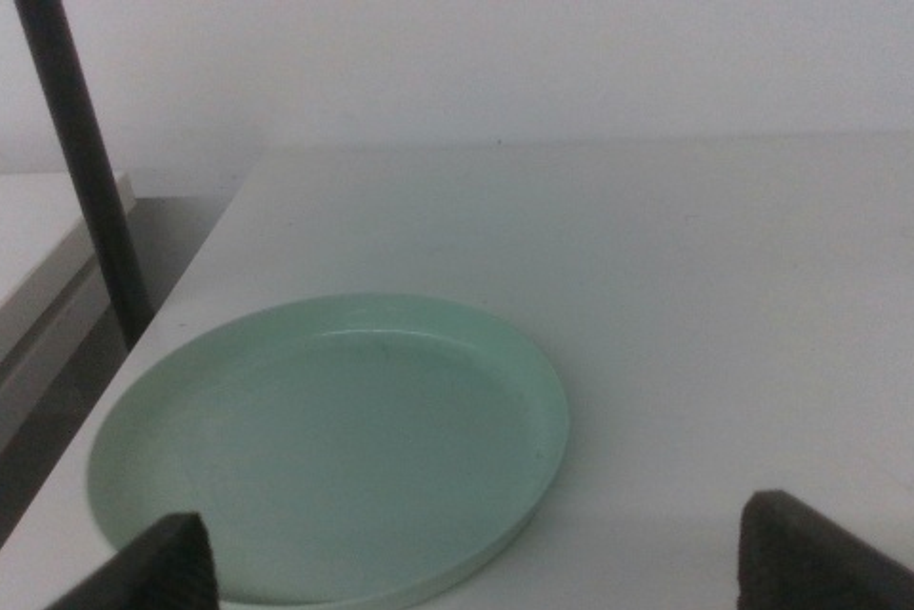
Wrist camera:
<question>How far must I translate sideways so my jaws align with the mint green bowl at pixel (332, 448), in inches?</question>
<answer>left by 2.1</answer>
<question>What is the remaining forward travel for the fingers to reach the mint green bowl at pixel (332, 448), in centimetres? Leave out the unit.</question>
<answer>21.5</answer>
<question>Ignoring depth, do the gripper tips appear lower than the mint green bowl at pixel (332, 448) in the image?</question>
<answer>yes</answer>
